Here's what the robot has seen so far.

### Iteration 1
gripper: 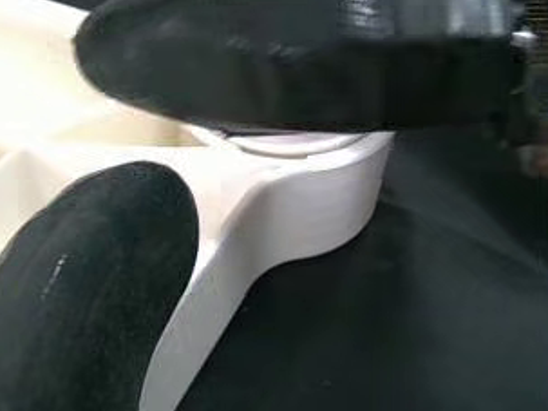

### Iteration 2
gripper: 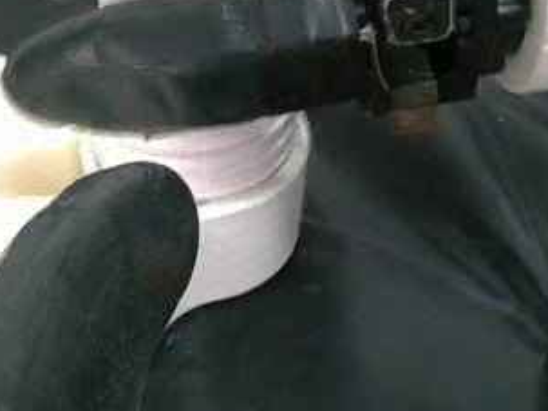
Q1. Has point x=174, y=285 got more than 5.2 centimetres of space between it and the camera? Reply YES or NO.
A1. YES

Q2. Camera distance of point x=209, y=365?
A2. Estimated at 18.3 centimetres.

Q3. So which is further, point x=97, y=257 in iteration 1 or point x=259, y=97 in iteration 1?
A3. Point x=259, y=97 in iteration 1 is farther.

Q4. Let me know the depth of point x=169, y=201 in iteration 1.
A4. 9.2 centimetres, roughly.

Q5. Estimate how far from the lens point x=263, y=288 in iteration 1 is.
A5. I'd estimate 19.1 centimetres.

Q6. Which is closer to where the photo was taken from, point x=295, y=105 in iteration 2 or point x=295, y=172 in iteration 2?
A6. Going with point x=295, y=105 in iteration 2.

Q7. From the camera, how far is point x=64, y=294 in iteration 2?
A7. 6.8 centimetres from the camera.

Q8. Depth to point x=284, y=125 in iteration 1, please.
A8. 10.6 centimetres from the camera.

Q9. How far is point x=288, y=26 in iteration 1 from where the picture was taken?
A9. Its depth is about 9.7 centimetres.

